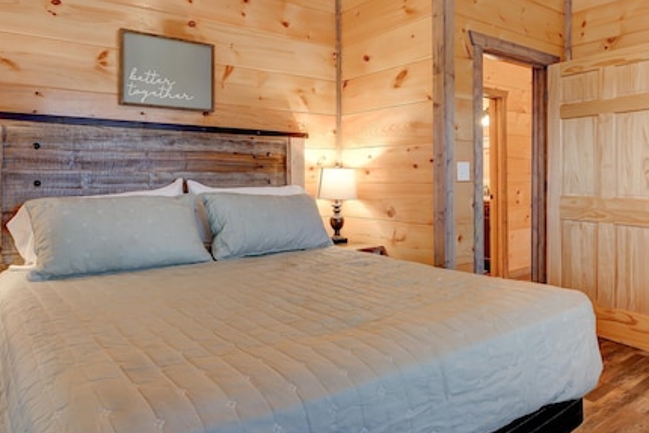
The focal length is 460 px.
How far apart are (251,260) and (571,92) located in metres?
2.50

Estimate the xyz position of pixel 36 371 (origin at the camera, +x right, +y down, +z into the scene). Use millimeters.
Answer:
(-635, 339, 1028)

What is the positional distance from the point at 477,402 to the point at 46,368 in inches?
41.6

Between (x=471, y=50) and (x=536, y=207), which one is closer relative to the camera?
(x=471, y=50)

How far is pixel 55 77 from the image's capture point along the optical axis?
7.72 feet

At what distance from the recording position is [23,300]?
156 centimetres

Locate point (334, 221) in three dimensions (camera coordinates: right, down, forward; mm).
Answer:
(64, 22, 3237)

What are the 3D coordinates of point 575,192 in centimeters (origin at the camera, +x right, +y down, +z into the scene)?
(173, -18, 325)

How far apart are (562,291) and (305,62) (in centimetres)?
235

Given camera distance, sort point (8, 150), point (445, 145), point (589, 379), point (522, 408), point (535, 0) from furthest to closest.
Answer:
point (535, 0) → point (445, 145) → point (8, 150) → point (589, 379) → point (522, 408)

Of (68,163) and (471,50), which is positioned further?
(471,50)

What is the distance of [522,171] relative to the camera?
4.82m

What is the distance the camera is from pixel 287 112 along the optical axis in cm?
325

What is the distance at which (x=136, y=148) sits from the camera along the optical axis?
257cm

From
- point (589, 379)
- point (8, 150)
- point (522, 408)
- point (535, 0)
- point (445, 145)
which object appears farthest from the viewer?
point (535, 0)

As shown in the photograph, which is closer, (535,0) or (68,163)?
(68,163)

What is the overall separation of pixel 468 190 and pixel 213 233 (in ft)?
5.19

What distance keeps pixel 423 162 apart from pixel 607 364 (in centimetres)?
153

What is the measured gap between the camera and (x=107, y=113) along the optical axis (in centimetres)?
252

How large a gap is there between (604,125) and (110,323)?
3120 millimetres

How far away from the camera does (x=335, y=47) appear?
11.4 feet

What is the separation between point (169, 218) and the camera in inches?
85.5

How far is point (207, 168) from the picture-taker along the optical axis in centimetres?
282
